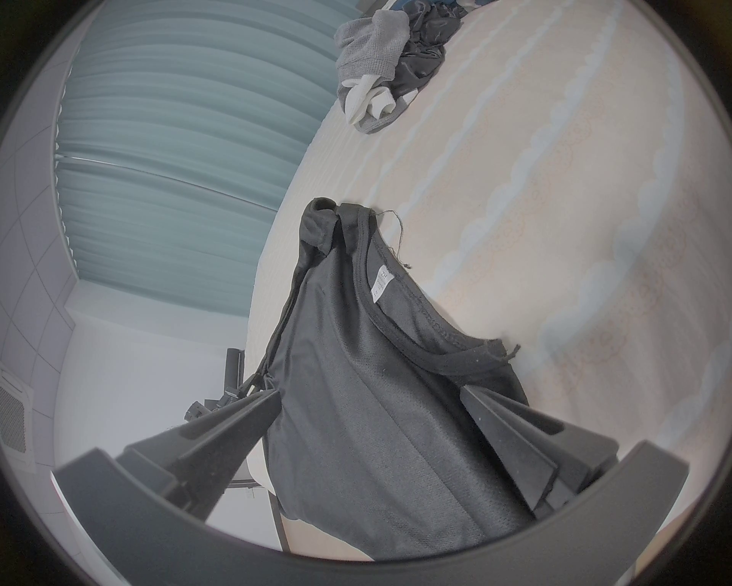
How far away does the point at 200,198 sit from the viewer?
1195mm

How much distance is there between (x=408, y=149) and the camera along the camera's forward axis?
187 millimetres

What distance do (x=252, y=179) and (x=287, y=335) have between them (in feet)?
4.836

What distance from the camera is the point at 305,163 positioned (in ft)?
2.707

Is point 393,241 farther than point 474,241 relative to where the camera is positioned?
Yes

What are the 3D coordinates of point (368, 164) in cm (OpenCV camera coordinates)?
(0.4, -18.6, 25.5)

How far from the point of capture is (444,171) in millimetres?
143

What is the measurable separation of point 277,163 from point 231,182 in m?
0.389

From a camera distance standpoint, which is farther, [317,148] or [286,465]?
[317,148]

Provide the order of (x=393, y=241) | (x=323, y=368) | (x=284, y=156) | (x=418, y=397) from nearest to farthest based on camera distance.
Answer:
(x=418, y=397) → (x=393, y=241) → (x=323, y=368) → (x=284, y=156)

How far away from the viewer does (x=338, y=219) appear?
196 millimetres

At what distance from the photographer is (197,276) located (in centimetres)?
173.1

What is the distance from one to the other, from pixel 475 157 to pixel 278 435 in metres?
0.495

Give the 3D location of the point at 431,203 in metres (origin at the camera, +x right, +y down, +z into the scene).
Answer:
(0.054, -0.073, 0.150)

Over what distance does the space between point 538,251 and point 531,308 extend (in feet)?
0.099

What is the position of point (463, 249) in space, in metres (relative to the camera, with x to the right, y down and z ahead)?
(0.065, -0.029, 0.121)

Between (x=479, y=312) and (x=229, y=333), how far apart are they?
2.812 meters

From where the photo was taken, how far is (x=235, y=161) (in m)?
1.100

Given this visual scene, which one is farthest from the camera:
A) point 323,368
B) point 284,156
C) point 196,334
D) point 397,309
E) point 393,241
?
point 196,334

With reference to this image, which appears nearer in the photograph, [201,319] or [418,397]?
[418,397]

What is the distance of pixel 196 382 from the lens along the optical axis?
1.810 meters

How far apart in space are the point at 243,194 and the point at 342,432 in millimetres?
1737

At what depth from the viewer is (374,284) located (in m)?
0.186
